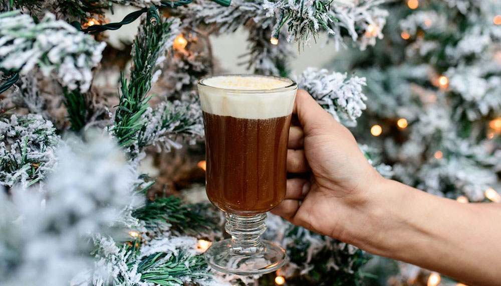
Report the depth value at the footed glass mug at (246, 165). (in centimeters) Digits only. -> 42.4
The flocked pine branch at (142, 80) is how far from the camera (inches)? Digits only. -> 16.4
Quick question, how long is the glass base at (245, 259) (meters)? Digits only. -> 0.066
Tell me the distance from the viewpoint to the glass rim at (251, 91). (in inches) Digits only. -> 15.8
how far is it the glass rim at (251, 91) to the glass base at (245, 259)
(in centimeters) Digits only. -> 14.0
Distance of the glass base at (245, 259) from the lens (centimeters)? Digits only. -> 45.0
